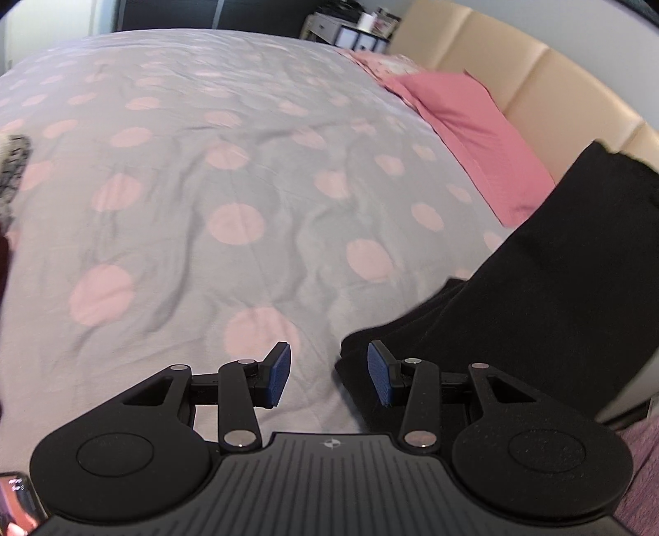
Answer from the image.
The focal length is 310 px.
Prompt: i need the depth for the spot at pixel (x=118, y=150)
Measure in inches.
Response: 14.4 in

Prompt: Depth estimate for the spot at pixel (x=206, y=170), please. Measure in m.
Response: 0.402 m

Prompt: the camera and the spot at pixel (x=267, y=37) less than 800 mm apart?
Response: Nope

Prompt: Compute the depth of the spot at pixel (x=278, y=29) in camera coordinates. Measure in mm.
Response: 1771 mm

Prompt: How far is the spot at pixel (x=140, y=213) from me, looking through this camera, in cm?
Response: 31.7 cm

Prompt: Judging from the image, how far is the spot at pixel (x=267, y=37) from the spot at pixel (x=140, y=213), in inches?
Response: 51.2 in

